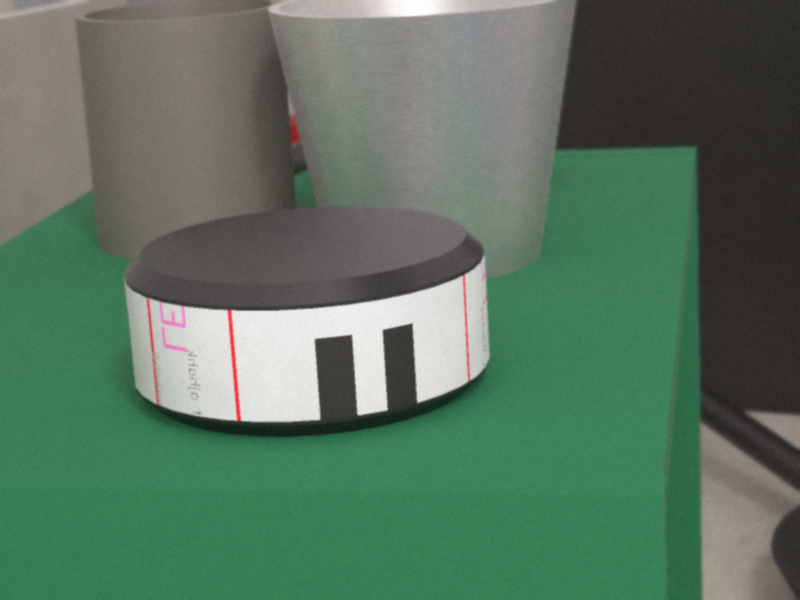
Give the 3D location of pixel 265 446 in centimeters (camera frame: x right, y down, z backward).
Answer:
(-2.9, 3.2, -38.2)

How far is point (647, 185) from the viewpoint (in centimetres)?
62.4

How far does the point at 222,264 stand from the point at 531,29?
0.446 feet

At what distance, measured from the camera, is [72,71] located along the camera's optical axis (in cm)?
139.0

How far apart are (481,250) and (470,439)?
0.05 meters

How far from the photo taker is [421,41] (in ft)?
1.57

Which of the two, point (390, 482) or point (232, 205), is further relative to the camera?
point (232, 205)

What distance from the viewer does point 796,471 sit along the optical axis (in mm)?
1061

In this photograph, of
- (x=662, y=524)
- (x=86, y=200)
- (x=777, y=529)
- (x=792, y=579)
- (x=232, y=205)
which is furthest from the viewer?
(x=777, y=529)

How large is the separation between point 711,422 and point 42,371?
741mm

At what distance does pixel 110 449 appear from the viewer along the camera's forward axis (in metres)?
0.39

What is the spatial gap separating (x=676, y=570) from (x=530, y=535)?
391 millimetres

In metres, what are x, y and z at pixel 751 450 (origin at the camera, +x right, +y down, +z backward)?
(0.219, 0.094, -1.094)

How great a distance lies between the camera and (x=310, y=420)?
0.38m

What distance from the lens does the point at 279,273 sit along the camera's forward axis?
15.23 inches

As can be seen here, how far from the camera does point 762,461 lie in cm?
108.7

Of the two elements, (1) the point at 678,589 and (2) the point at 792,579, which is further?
(2) the point at 792,579
